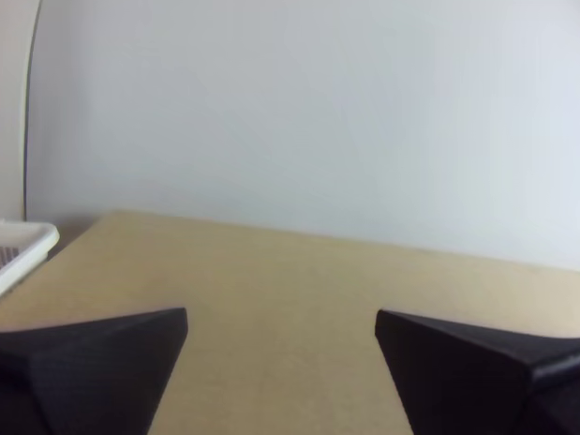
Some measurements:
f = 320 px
pixel 308,130/pixel 308,423 farther from lens = pixel 308,130
camera-to-pixel 56,34 distance (mm) = 509
closest between pixel 247,367 and pixel 271,287 = pixel 247,367
depth reading for pixel 131,99 (mm) = 578
pixel 216,248 range from camera (mm) = 441
